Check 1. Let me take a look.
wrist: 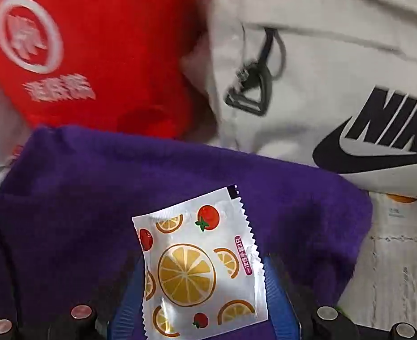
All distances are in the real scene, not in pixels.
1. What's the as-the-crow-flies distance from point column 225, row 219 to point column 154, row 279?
About 1.7 in.
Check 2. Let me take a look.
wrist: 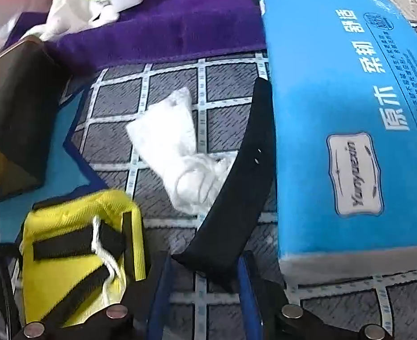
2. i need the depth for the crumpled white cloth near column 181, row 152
About 5.8 in.
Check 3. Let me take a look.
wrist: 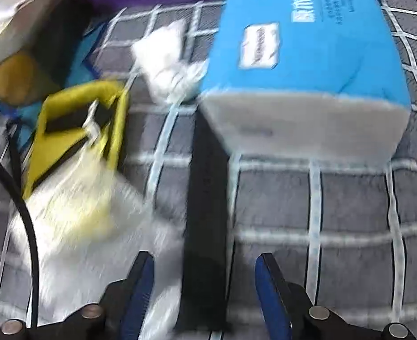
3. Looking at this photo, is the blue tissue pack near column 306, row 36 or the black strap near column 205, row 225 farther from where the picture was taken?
The black strap.
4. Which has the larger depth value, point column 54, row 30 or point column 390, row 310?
Point column 54, row 30.
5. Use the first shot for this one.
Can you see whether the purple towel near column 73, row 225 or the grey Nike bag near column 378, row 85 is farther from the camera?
The purple towel.
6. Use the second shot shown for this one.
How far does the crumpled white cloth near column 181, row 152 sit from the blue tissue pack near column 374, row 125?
About 3.9 in.
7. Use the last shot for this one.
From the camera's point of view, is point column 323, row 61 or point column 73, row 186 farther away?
Point column 73, row 186.
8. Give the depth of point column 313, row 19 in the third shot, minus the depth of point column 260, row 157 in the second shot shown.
-1.3 in.
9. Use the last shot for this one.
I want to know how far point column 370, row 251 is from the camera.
About 4.3 in.
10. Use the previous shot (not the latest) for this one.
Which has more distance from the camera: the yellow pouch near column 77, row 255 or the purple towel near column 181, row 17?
The purple towel.
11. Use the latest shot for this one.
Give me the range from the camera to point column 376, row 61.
About 3.6 in.
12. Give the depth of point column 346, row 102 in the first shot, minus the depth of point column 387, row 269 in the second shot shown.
3.3 in.
